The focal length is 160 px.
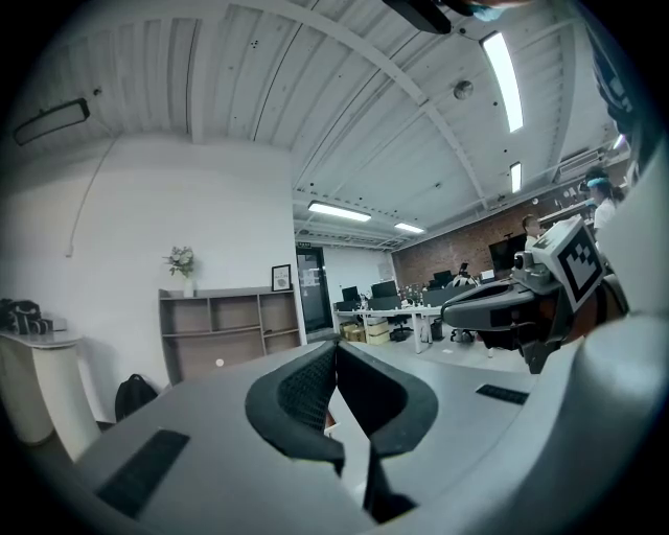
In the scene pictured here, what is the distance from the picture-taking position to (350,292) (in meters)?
4.057

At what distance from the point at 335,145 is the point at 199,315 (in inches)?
87.63

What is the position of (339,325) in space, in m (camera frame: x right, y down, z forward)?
(0.136, 1.766, 4.418)

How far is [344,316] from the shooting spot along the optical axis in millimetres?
4504

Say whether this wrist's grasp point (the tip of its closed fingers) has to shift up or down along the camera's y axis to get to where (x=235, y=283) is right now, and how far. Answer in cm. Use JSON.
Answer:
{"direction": "down", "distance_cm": 8.1}

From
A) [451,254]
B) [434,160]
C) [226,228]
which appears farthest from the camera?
[451,254]

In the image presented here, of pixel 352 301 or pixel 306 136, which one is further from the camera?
pixel 352 301

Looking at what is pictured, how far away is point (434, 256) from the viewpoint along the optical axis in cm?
493.9

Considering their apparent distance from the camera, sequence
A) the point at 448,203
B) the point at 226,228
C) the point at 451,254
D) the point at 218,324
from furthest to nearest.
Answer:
1. the point at 451,254
2. the point at 448,203
3. the point at 226,228
4. the point at 218,324

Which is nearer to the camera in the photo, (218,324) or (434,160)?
(218,324)

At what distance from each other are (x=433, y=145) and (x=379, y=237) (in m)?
3.106

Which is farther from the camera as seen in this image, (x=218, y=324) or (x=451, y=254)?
(x=451, y=254)

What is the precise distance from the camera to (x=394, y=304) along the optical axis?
2.808m

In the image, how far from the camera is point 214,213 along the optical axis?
102.6 cm

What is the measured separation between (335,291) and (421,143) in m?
3.988

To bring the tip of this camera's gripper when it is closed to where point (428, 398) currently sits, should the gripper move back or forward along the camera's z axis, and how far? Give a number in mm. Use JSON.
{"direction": "back", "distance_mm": 70}

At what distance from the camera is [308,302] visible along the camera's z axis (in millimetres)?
4282

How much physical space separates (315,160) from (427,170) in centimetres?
191.0

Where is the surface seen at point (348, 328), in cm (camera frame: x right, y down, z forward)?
(33.7, 152.6, 360.9)

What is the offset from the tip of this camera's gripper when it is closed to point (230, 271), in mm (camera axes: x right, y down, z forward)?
(-763, -9, 913)

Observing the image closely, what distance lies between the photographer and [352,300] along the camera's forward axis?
3949mm

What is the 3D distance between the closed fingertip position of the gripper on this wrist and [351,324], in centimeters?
441.1

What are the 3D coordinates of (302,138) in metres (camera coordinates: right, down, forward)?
(-0.373, -1.484, 1.531)

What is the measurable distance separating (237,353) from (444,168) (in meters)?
3.726

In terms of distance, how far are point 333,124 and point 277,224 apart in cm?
130.1

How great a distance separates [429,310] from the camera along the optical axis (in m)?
2.225

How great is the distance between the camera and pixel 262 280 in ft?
3.760
